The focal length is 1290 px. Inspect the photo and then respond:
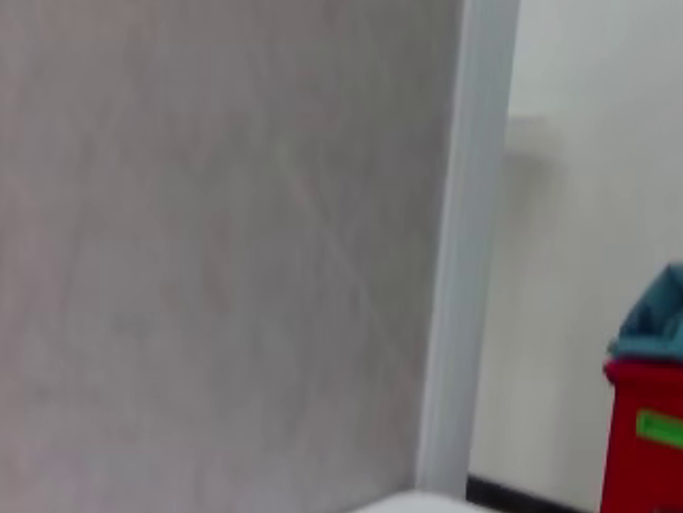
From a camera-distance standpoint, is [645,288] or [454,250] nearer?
[454,250]

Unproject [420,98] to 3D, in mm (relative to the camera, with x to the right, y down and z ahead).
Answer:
(52, -104, 855)

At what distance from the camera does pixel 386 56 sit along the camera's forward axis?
0.816 m

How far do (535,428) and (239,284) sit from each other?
60.94 inches

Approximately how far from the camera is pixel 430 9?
85.0 centimetres

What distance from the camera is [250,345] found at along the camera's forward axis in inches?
29.29

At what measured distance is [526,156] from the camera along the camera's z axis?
2210 millimetres

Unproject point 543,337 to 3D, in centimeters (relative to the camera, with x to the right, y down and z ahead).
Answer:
(34.3, 13.8, 218.3)

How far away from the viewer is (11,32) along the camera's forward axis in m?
0.577

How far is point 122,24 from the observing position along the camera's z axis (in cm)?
63.0

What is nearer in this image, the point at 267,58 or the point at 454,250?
the point at 267,58

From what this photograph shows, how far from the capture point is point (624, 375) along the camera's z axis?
1.862 metres

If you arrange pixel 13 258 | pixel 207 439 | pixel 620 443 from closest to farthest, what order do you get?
1. pixel 13 258
2. pixel 207 439
3. pixel 620 443

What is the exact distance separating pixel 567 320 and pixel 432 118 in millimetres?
1333

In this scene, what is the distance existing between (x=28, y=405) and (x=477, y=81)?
420 mm

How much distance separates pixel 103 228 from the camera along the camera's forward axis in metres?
0.638

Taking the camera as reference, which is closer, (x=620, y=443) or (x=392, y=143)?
(x=392, y=143)

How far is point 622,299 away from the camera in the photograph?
2.070 metres

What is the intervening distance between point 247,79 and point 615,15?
1.488 metres

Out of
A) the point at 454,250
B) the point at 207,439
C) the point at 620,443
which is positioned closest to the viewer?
the point at 207,439

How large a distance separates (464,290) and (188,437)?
0.285 meters

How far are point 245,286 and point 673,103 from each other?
141.7 cm

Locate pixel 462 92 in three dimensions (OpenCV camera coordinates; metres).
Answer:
(0.083, -0.113, 0.890)
